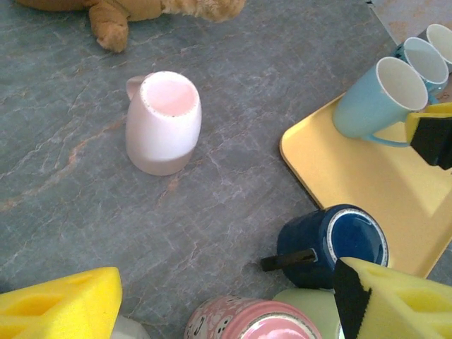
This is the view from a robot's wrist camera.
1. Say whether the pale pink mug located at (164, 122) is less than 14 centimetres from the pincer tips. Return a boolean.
False
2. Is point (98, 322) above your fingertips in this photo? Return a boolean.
False
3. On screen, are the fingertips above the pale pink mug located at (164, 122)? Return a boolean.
False
